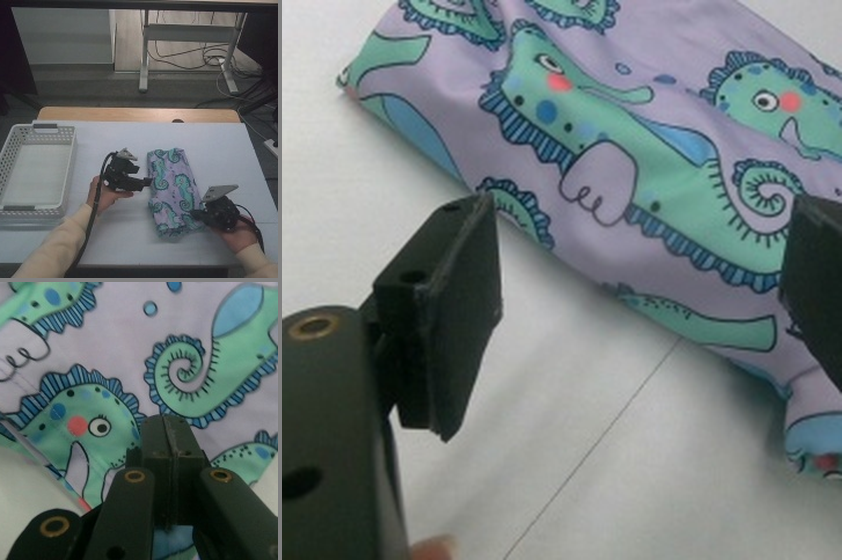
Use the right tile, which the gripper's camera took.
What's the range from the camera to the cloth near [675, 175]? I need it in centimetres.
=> About 14.1 centimetres.
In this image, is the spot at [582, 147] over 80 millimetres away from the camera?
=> Yes.
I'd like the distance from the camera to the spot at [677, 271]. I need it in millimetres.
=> About 144 millimetres.
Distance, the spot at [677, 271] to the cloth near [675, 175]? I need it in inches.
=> About 1.1 inches.
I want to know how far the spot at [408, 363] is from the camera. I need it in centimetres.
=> About 8.0 centimetres.
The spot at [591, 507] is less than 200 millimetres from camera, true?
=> Yes.
